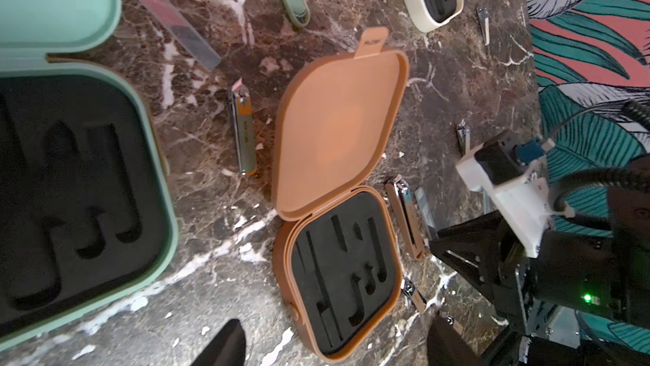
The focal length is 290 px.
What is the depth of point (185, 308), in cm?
17.6
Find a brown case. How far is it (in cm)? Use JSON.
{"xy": [339, 103], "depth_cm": 17.4}
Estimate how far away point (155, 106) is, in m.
0.174
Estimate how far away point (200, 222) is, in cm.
18.5
